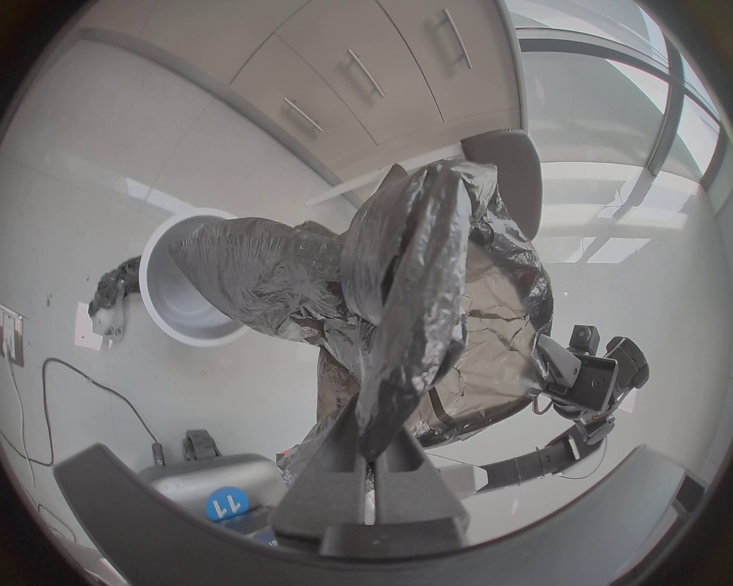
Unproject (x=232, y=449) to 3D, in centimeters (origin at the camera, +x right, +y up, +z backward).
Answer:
(-43.2, -50.6, -45.6)

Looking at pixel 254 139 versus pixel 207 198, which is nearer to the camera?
pixel 207 198

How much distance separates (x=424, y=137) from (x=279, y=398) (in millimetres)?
1007

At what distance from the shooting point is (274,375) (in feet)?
2.063

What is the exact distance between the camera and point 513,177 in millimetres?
393

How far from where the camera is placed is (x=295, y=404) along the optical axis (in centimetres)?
69.8

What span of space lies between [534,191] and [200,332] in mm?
849

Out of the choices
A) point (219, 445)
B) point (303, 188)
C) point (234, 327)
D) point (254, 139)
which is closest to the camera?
point (234, 327)

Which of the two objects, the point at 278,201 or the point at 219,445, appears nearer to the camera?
the point at 219,445

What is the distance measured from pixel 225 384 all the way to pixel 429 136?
0.965 m

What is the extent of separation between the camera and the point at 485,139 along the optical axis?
0.348 m

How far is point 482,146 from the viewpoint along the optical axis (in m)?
0.362

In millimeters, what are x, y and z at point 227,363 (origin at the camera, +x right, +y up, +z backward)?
(-410, -205, -491)

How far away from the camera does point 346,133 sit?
1.708 ft

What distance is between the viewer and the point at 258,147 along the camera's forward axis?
53.9 centimetres

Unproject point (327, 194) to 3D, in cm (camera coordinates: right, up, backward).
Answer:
(-14.0, 36.0, -66.4)

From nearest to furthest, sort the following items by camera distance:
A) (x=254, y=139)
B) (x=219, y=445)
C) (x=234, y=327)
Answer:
(x=234, y=327) < (x=219, y=445) < (x=254, y=139)

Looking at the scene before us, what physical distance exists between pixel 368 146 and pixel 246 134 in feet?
1.391

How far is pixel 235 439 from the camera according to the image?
47.3 cm

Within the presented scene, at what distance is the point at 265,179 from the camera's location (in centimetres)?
58.1

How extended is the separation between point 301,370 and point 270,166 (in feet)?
2.544

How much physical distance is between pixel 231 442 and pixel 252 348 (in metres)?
0.327

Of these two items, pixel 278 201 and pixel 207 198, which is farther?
pixel 278 201
